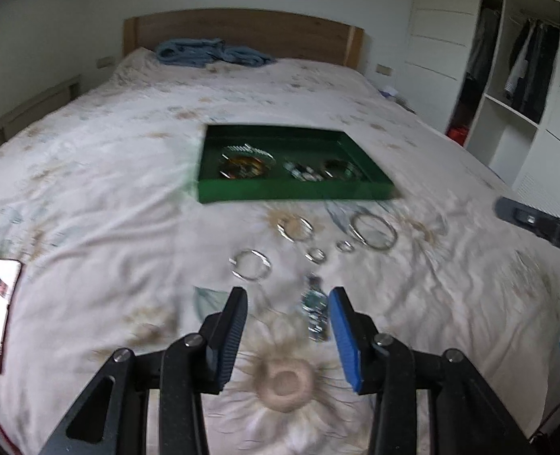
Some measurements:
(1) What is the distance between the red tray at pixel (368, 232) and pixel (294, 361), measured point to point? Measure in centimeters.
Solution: I can't find the red tray in this picture.
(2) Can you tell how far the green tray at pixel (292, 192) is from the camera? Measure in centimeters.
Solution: About 33.8 cm
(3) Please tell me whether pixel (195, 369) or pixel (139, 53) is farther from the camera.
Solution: Pixel (139, 53)
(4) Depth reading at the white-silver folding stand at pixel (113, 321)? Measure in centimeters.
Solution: I don't see the white-silver folding stand anywhere in the frame.
